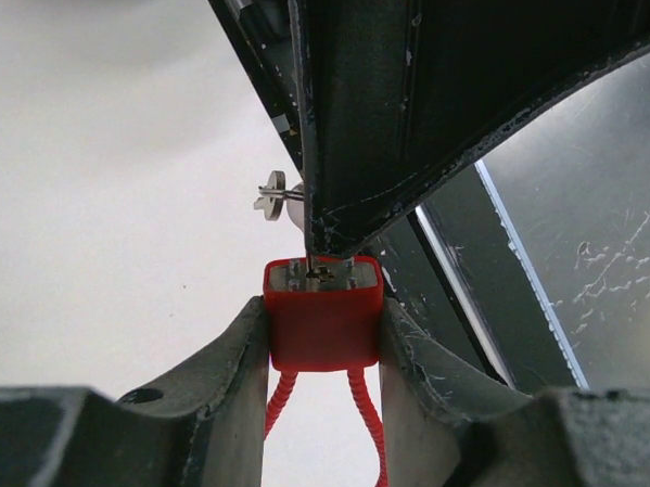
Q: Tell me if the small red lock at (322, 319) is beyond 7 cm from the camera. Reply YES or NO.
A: YES
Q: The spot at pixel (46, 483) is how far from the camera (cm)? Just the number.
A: 3.4
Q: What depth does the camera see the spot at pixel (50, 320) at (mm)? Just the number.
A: 316
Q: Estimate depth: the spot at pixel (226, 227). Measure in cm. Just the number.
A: 34.9
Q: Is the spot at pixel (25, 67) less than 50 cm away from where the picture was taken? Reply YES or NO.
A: YES
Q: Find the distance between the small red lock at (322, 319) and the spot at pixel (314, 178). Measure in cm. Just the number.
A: 4.0
